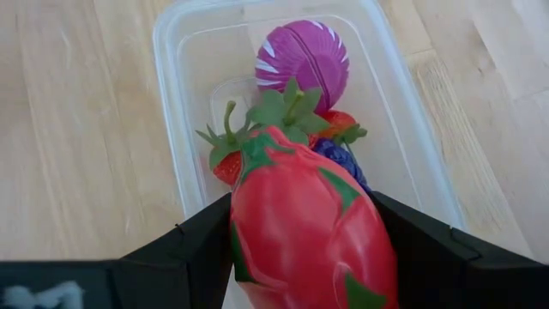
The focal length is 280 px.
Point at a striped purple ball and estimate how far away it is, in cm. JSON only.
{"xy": [302, 52], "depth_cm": 14.3}
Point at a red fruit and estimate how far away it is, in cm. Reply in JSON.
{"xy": [315, 258], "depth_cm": 6.6}
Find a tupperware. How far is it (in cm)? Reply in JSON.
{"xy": [210, 33], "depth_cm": 19.2}
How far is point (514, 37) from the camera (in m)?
0.235
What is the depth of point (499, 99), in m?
0.219
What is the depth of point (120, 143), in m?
0.166
